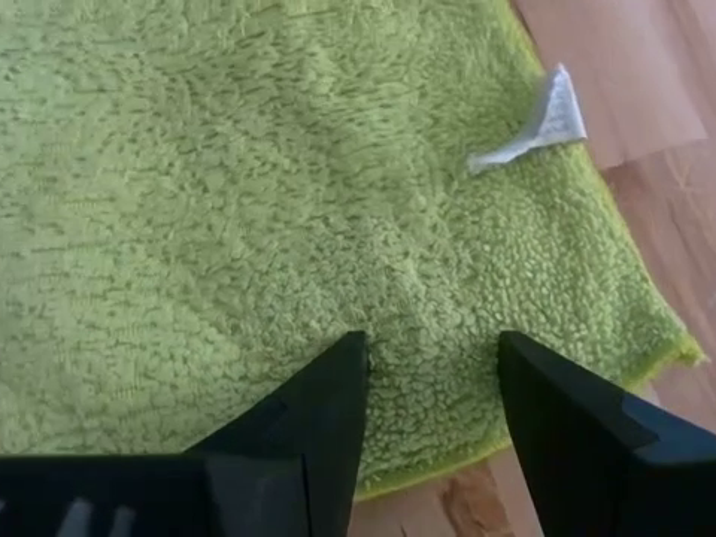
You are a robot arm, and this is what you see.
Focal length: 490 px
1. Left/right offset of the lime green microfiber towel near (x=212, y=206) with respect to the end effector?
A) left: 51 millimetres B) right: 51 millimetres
A
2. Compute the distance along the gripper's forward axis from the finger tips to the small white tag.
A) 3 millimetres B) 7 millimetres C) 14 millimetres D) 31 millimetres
D
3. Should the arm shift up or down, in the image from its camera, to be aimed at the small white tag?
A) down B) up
B
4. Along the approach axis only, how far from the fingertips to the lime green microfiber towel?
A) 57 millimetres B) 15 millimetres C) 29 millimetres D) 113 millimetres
B
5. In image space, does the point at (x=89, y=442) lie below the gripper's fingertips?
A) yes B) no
A
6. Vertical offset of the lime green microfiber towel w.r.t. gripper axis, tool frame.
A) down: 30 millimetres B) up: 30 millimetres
B
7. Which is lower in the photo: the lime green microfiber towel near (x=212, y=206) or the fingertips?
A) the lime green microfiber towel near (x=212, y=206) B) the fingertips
B
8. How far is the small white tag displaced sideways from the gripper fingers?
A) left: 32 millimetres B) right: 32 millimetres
B
